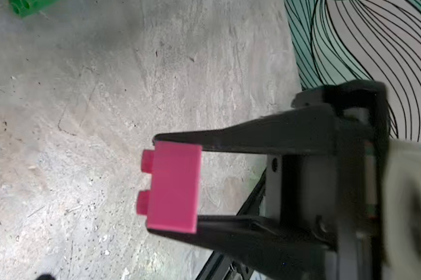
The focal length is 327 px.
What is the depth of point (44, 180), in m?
0.251
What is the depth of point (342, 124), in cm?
14.8
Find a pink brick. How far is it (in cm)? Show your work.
Position in the image: (171, 185)
Edges: (150, 185), (199, 189)
Apparent size = sqrt((199 - 150)^2 + (189 - 185)^2) = 49 px
Physical size ≈ 2.0 cm
Distance from the camera = focal length * physical size / apparent size = 327 * 2.0 / 49 = 13.3 cm
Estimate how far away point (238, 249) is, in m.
0.145
